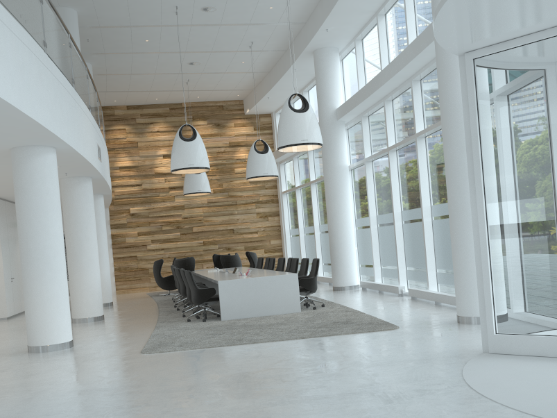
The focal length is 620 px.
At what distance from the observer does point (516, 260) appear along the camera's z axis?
244 inches

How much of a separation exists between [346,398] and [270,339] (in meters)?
3.42

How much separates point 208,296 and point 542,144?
268 inches

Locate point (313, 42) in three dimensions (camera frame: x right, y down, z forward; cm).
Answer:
(84, -405, 1538)

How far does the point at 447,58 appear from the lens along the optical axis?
28.3 ft

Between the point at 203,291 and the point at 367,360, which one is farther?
the point at 203,291

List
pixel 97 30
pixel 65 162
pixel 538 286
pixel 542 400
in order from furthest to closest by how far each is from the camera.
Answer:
pixel 97 30, pixel 65 162, pixel 538 286, pixel 542 400

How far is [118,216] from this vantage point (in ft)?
71.8

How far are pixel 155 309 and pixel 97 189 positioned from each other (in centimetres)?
358

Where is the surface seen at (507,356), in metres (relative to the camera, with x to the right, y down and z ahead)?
(2.30, 1.48, 6.13)

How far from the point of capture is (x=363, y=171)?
15684 mm

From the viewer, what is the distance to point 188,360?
290 inches

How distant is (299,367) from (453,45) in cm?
362

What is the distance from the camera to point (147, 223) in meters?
22.0

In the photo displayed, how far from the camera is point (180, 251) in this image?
72.7ft

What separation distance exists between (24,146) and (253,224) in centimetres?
1390

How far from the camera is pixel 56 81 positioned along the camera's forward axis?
29.5ft

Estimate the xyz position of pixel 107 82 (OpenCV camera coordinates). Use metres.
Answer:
(-5.24, -3.88, 19.11)

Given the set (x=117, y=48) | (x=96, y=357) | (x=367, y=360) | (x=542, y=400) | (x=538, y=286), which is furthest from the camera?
(x=117, y=48)

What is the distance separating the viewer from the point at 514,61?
6206 millimetres

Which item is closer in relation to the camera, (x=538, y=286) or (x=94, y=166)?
(x=538, y=286)

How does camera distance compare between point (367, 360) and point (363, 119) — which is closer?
point (367, 360)

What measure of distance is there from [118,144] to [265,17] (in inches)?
360
